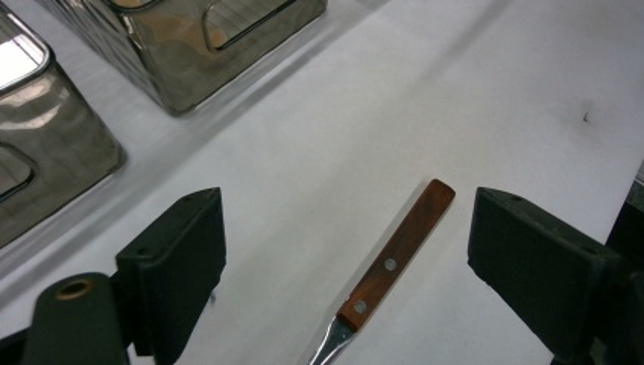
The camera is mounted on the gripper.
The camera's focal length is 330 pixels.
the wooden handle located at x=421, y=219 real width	0.6in
